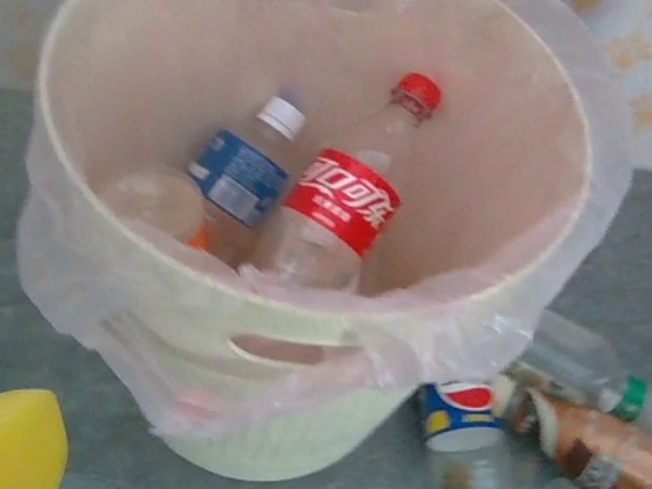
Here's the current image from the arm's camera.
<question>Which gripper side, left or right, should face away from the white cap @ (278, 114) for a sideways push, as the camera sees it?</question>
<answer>right</answer>
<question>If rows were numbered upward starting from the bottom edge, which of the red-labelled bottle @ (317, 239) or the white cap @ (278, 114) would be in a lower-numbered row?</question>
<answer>the red-labelled bottle</answer>
